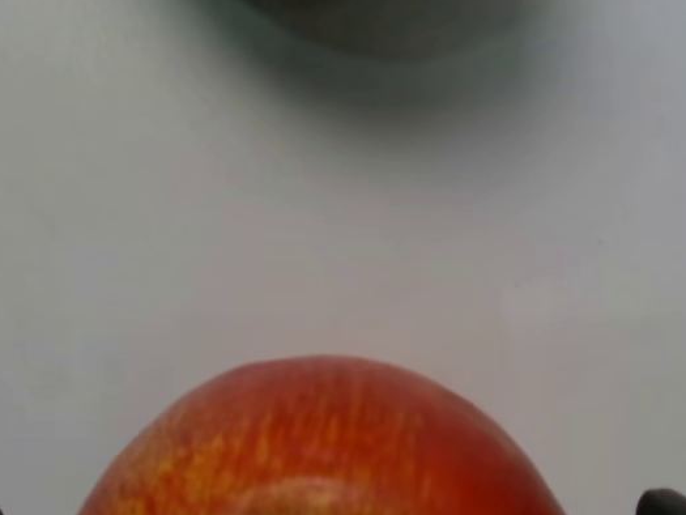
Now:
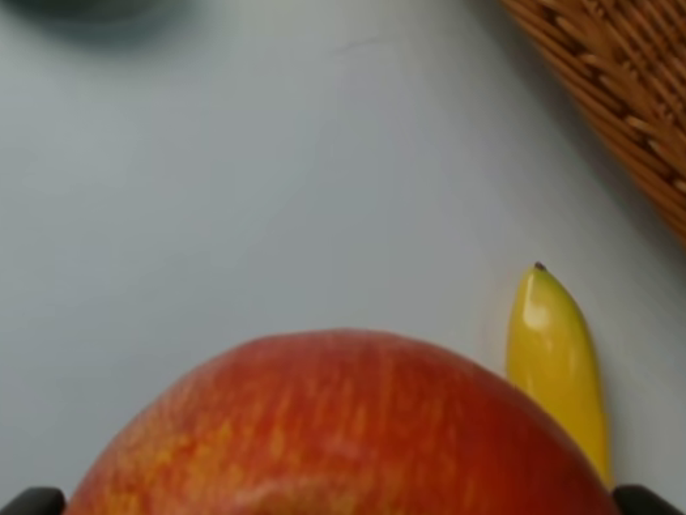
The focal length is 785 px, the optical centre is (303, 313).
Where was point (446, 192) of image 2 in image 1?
out of view
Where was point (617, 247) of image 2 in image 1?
out of view
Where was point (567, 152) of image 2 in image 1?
out of view
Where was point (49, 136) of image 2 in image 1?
[162, 173]
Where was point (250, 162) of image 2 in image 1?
[528, 380]
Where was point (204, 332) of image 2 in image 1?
out of view
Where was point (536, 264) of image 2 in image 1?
out of view
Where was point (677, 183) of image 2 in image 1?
out of view
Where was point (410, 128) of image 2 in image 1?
out of view
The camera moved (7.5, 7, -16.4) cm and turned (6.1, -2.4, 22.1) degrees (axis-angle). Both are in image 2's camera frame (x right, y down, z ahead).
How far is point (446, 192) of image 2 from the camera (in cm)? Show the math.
In image 1: out of view, so can't triangulate
Depth ≈ 30.9 cm
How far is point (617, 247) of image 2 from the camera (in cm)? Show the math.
In image 1: out of view, so can't triangulate
Depth ≈ 30.9 cm
